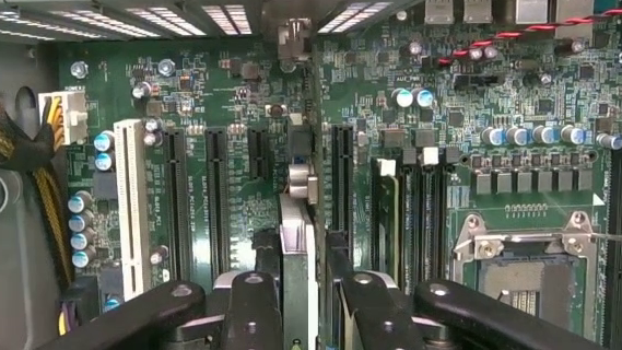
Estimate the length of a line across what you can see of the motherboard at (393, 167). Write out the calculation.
Actual span ≈ 27.6 cm
Edges: (67, 150), (611, 180)
Span in pixels = √((611 - 67)² + (180 - 150)²) = 545 px
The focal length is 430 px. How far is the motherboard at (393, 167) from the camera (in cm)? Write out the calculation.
Depth = focal length · actual span / span in pixels = 430 · 27.6 / 545 = 21.8 cm
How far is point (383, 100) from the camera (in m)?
0.212
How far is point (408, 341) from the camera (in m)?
0.077
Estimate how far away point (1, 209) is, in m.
0.164
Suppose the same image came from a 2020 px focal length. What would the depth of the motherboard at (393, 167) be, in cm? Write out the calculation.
Depth = focal length · actual span / span in pixels = 2020 · 27.6 / 545 = 102.3 cm
